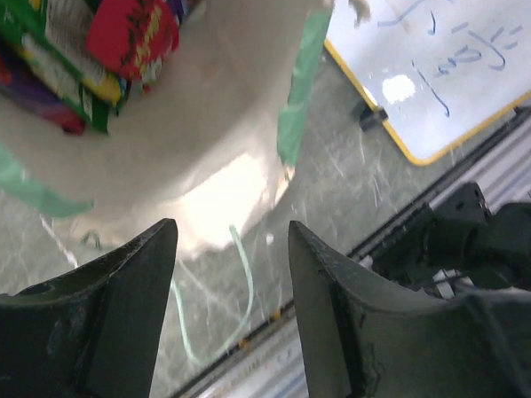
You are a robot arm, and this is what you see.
If the gripper were moved to the right, would it end up farther from the green snack packet at (54,7)?
=> Yes
Which direction in the image should the small red packet at (133,30) move to be in line with the gripper? Say right or left.
=> Right
Would advancing the gripper 3 inches along its pointing direction carry the fingertips beyond the point level with the green snack packet at (54,7)?
=> No
